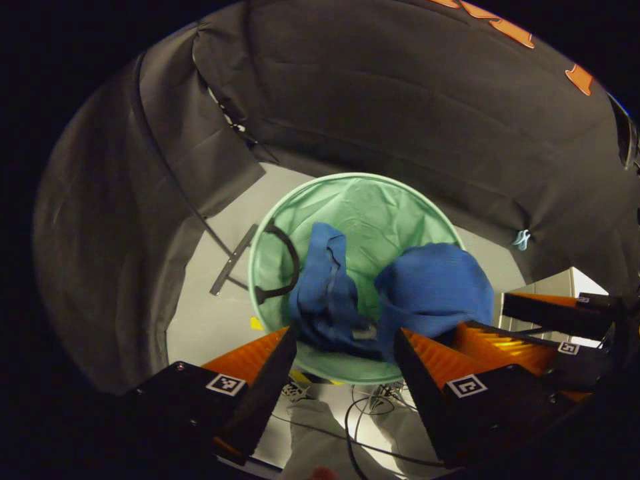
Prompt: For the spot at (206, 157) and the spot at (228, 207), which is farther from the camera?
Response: the spot at (228, 207)

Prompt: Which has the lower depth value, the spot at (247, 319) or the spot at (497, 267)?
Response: the spot at (247, 319)

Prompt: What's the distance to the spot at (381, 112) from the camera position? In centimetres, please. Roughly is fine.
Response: 58 centimeters

